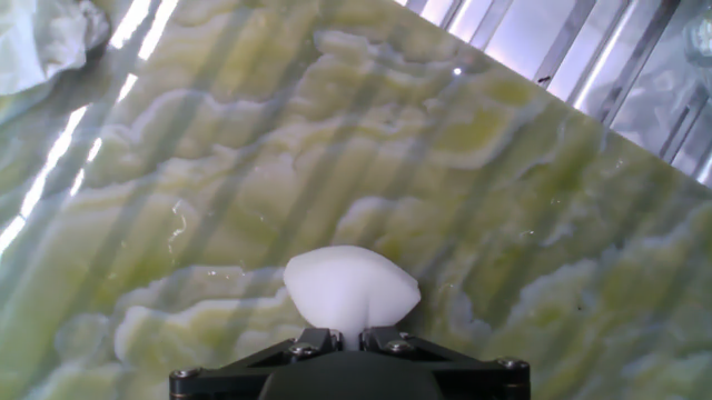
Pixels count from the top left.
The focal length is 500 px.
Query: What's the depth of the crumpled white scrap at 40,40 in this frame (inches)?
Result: 10.0 in
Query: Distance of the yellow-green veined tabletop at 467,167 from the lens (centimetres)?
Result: 26.5 cm
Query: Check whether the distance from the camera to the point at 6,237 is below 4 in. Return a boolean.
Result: False
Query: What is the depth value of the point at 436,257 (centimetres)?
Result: 26.0 cm
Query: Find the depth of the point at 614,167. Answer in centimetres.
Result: 27.3 cm
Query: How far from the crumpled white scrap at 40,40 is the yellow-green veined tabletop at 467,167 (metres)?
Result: 0.227 m
